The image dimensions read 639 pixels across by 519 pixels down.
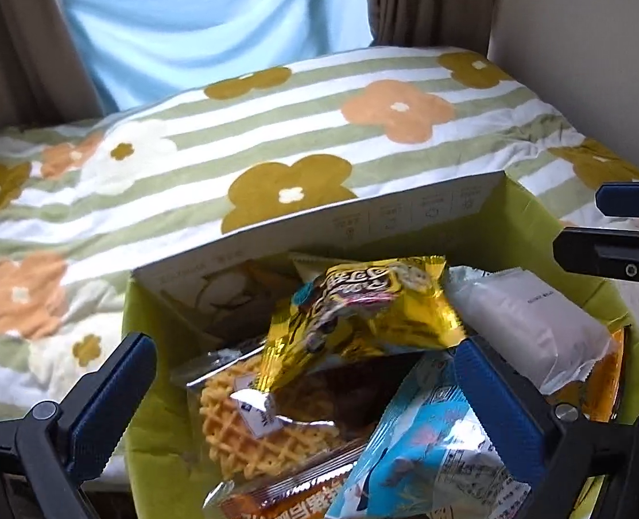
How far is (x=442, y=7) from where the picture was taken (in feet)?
3.469

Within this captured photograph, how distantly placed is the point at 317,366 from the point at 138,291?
13.2cm

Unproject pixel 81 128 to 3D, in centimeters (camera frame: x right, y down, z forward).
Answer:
(-84.2, -45.1, 98.4)

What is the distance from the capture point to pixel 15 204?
2.209ft

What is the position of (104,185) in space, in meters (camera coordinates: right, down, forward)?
(-0.531, -0.176, 0.747)

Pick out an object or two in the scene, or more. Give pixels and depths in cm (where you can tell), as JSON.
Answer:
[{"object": "open cardboard box", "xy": [531, 218], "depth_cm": 24.1}, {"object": "light blue packet", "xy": [428, 459], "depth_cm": 12.6}, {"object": "gold foil packet", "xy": [364, 316], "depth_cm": 18.0}, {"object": "clear-wrapped waffle", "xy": [244, 419]}, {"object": "striped flower quilt", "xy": [192, 161], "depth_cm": 77.7}]

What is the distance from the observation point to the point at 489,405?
86mm

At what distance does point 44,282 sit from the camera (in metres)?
0.568

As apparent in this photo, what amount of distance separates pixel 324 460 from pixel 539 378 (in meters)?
0.121

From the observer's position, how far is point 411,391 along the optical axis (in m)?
0.176

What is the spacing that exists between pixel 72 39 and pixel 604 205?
55.38 inches

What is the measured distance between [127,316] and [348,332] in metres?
0.138

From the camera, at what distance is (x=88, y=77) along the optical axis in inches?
38.58

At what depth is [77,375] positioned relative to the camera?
46.5 centimetres

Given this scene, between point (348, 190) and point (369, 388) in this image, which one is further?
point (348, 190)

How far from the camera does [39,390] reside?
1.429ft

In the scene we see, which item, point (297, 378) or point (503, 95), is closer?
point (297, 378)

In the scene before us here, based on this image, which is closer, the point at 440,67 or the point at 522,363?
the point at 522,363
